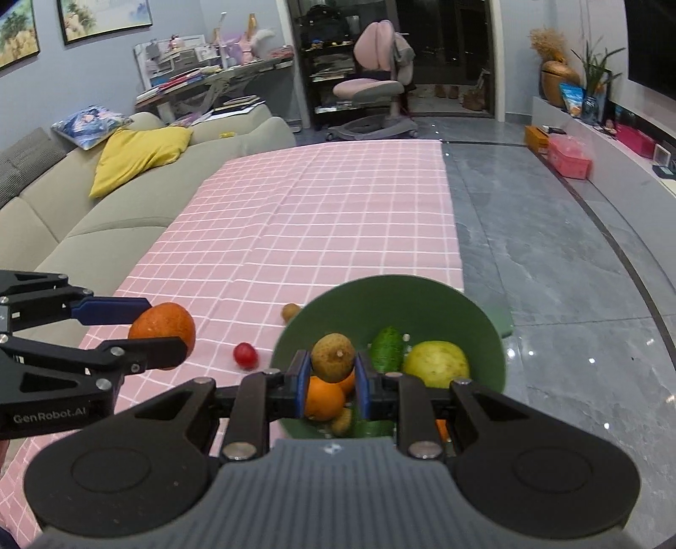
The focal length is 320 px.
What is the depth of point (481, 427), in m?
0.06
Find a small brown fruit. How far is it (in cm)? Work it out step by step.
Location: (333, 357)
Opposite edges: (333, 333), (333, 383)
Span in the image = 383 - 333 = 50 px
True span ≈ 2.3 cm
Distance = focal length × true span / span in the image = 320 × 2.3 / 50 = 14.7 cm
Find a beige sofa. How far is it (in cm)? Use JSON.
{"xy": [106, 220], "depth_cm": 83.2}
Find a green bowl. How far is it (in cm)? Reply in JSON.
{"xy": [465, 313], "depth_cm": 28.1}
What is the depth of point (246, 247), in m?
0.55
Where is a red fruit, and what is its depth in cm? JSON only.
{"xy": [245, 355], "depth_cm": 34.8}
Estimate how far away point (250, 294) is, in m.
0.45
